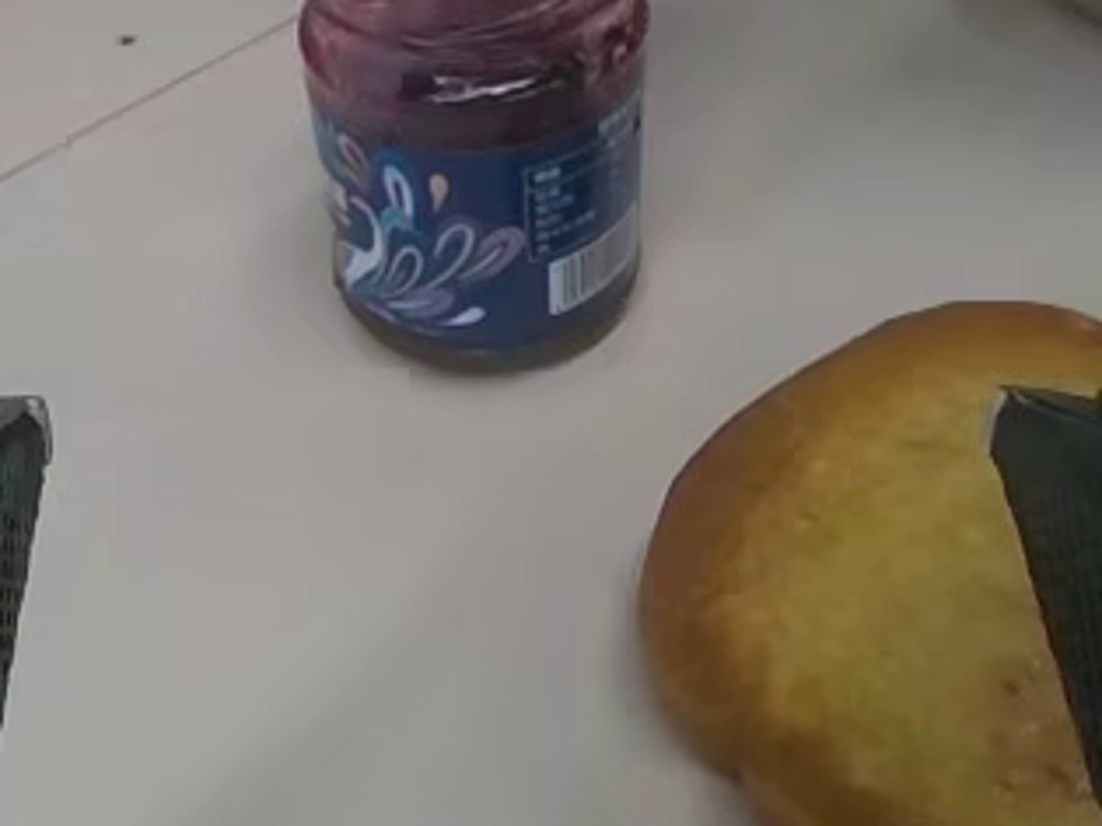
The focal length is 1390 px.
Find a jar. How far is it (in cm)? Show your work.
Position in the image: (474, 85)
Endpoints: (313, 99), (641, 99)
Size in pixels = 641 - 313 = 328 px
Physical size ≈ 5.2 cm
Distance = focal length · physical size / size in pixels = 1390 · 5.2 / 328 = 22.0 cm
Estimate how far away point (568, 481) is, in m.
0.226
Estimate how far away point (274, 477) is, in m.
0.232
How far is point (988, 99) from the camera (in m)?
0.291
